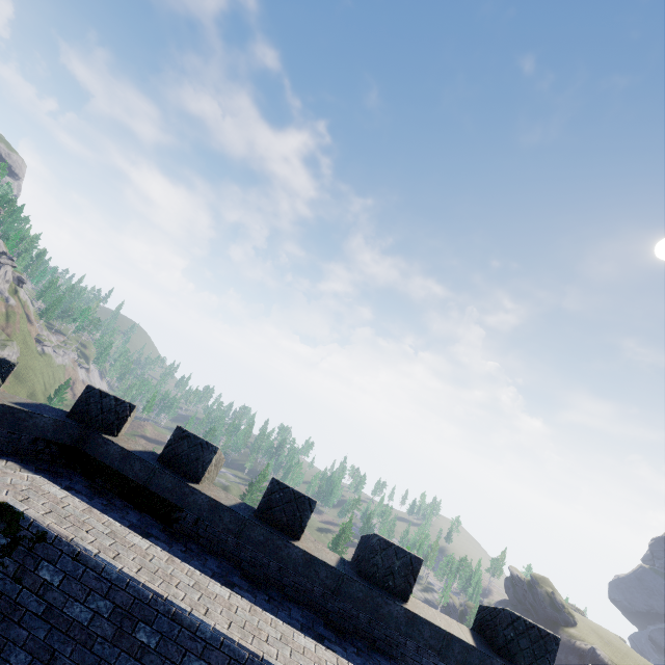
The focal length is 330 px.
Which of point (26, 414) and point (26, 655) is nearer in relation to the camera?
point (26, 655)

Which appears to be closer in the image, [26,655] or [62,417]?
[26,655]

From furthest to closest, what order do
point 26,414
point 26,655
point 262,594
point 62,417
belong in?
point 62,417 → point 26,414 → point 262,594 → point 26,655

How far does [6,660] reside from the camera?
14.0ft

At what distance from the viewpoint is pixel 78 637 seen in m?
4.34

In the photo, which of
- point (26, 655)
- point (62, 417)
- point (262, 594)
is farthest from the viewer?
point (62, 417)

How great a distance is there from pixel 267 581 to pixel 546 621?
10340 centimetres

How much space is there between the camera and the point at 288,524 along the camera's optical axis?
28.0 ft

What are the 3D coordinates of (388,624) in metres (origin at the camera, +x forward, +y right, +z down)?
(7.74, 1.29, 6.81)

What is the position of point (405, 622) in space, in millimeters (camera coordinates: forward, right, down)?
(7746, 1707, 6766)

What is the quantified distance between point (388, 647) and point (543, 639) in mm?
3766

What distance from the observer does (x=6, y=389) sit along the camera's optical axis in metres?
77.0

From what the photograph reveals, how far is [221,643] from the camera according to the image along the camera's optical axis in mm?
4328

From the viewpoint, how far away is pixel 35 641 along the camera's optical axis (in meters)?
4.33

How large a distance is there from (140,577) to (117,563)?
378mm

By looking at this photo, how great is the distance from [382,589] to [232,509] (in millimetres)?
4201

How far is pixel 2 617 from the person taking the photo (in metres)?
4.40

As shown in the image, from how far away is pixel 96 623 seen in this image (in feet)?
14.4

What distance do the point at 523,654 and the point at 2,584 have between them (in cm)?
1043

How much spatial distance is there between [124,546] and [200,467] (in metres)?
3.85

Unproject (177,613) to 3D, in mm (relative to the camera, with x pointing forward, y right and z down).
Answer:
(4414, -2062, 3731)

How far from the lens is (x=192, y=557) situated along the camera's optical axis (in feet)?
24.8
